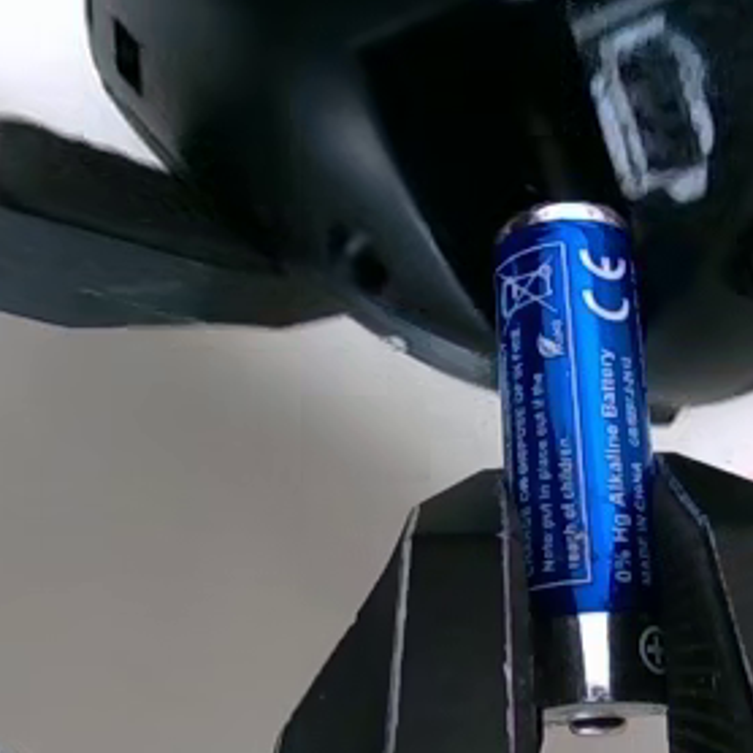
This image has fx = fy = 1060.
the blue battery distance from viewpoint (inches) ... 3.7
